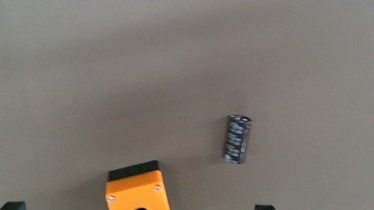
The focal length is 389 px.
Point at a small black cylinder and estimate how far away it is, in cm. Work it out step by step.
Position in the image: (238, 137)
Edges: (233, 163), (240, 114)
Apparent size = sqrt((240 - 233)^2 + (163 - 114)^2) = 49 px
Actual size ≈ 6.9 cm
Depth = focal length * actual size / apparent size = 389 * 6.9 / 49 = 54.8 cm
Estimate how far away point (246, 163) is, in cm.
56.1
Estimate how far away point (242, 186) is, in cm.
56.9
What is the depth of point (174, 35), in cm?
50.4
